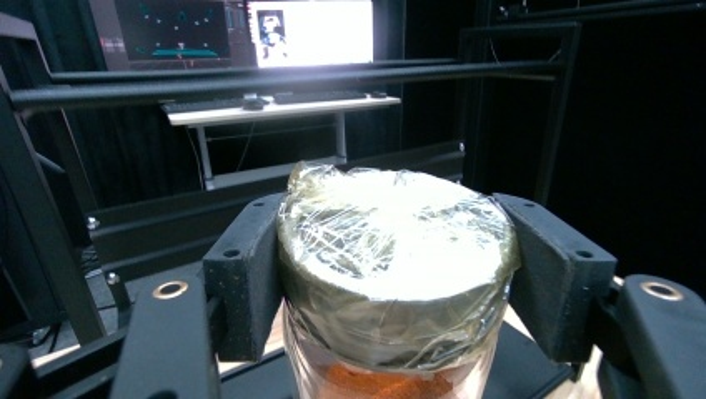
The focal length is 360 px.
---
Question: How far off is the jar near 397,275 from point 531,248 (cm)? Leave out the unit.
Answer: 3.5

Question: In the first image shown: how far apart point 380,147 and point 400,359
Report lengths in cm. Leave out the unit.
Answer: 251.7

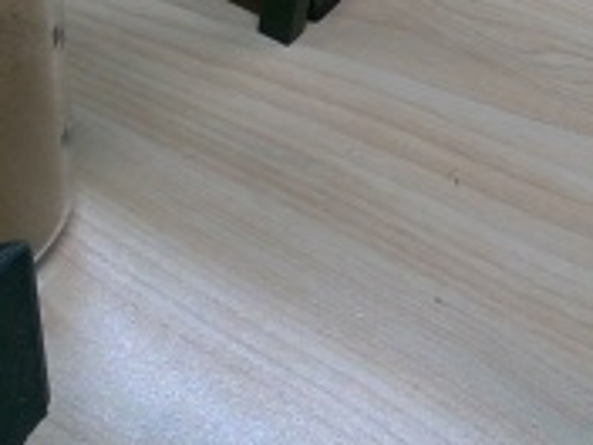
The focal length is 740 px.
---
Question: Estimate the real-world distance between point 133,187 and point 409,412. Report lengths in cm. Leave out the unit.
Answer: 4.4

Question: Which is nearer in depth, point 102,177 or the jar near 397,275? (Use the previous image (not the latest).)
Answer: jar near 397,275

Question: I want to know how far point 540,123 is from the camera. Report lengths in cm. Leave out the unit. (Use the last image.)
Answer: 11.9

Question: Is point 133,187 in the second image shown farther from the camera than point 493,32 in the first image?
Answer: no

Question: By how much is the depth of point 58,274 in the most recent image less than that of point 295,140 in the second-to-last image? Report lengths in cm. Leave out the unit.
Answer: 204.0

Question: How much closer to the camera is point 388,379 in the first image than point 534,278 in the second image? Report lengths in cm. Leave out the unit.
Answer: 2.2

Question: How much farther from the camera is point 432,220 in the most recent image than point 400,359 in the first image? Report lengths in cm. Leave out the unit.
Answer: 2.8

